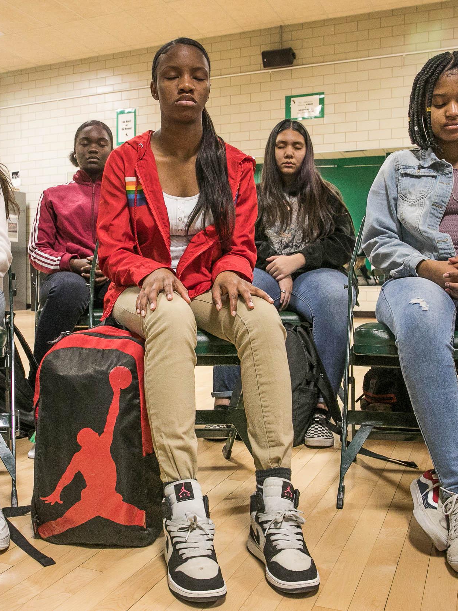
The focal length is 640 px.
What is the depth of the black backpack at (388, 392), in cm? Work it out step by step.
Edges: (358, 399), (409, 399)
True size: about 19.8 cm
Size in pixels = 409 - 358 = 51 px
Depth = focal length * true size / size in pixels = 640 * 19.8 / 51 = 248.5 cm
